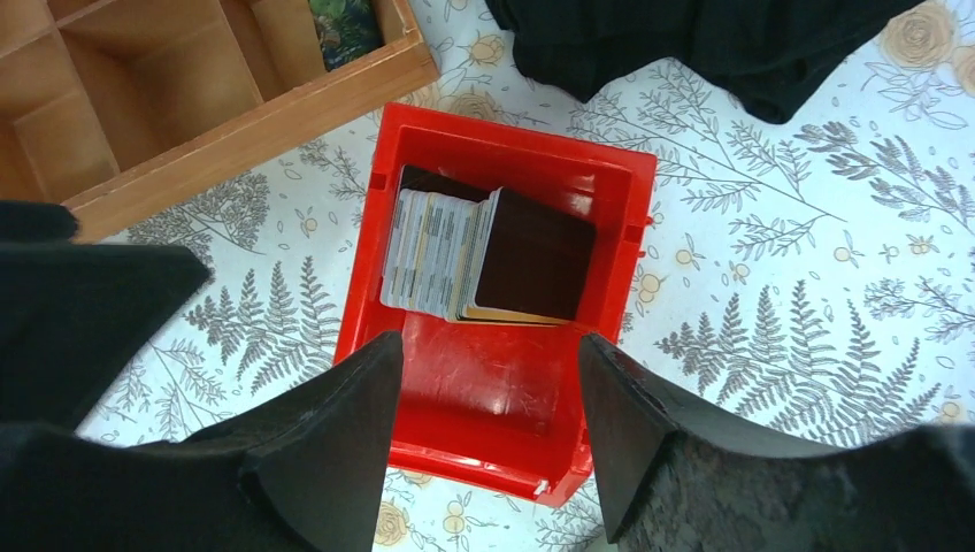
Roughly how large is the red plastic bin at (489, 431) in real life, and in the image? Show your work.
Actual size ~ 17.6 cm
Edge pixels: (448, 478), (523, 130)
Apparent size = sqrt((523 - 448)**2 + (478 - 130)**2) = 356 px
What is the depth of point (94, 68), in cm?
26.7
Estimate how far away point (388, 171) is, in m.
0.213
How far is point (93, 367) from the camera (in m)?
0.113
